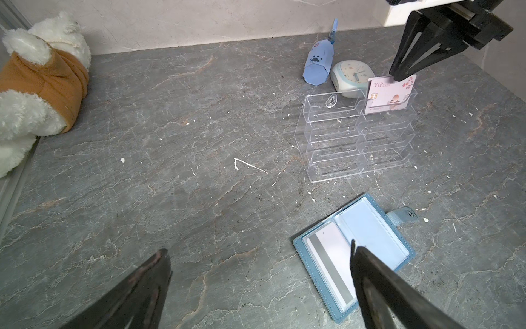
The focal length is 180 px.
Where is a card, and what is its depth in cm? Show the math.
Position in the image: (388, 93)
Edges: (388, 76), (391, 110)
Apparent size = sqrt((391 - 388)^2 + (110 - 76)^2) = 34 px
Actual size ≈ 5.6 cm
Depth = focal length * actual size / apparent size = 180 * 5.6 / 34 = 29.6 cm
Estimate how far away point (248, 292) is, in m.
0.247
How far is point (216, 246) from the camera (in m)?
0.272
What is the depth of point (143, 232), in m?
0.277
